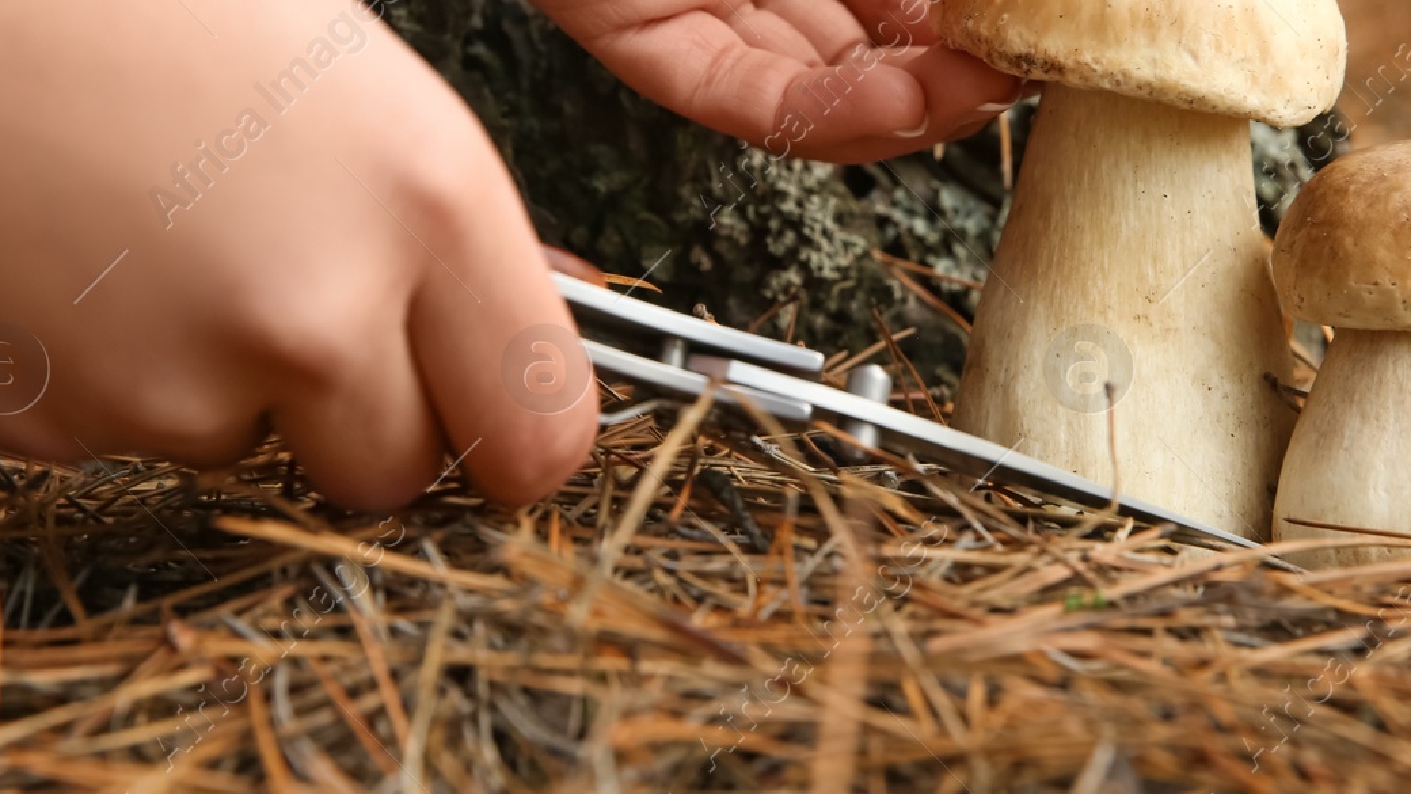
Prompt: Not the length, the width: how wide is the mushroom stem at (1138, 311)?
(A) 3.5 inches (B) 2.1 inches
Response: B

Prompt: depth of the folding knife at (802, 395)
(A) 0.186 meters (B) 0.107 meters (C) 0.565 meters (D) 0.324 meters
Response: D

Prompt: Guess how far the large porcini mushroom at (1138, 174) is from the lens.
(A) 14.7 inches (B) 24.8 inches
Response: A

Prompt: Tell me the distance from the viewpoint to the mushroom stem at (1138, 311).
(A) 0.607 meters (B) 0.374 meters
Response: B

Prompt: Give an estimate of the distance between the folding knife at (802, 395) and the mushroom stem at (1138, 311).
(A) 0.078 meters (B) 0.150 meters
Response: A

